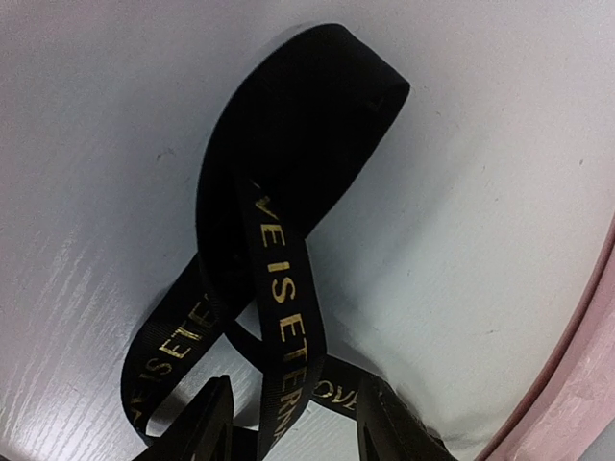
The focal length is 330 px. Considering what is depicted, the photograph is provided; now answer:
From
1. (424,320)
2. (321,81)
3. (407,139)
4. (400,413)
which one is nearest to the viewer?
(400,413)

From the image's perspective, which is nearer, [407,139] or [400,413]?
[400,413]

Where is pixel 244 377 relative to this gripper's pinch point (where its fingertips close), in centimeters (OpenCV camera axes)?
(-2.1, 0.6, 2.0)

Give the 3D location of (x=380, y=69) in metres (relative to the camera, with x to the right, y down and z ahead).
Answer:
(0.025, -0.048, 0.091)

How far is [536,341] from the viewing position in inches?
6.72

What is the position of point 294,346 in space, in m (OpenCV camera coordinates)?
(-0.001, 0.032, 0.083)

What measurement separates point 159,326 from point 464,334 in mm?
138

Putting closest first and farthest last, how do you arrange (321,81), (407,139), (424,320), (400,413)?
(400,413)
(321,81)
(407,139)
(424,320)

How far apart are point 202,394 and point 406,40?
0.434ft

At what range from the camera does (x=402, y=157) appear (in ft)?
0.363

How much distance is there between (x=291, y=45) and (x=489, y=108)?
0.088 m

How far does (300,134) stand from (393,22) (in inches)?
2.26

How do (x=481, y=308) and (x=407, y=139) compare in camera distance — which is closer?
(x=407, y=139)

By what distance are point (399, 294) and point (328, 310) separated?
30mm

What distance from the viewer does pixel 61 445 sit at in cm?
9.8

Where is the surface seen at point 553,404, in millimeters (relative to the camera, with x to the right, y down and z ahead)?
(191, 136, 168)

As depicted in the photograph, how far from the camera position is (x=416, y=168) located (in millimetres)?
113

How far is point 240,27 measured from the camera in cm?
8.6

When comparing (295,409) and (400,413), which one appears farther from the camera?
(295,409)

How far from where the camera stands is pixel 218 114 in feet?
0.299

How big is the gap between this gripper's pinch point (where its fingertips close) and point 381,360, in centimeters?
5.1

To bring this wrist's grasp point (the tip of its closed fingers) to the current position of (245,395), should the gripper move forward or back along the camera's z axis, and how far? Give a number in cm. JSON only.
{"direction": "forward", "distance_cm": 2.2}

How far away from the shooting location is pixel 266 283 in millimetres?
83

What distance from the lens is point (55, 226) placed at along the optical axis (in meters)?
0.084

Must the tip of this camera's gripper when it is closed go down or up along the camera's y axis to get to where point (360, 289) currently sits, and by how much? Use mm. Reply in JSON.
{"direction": "up", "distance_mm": 28}

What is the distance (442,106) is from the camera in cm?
11.1

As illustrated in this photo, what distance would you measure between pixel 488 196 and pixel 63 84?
16.6cm
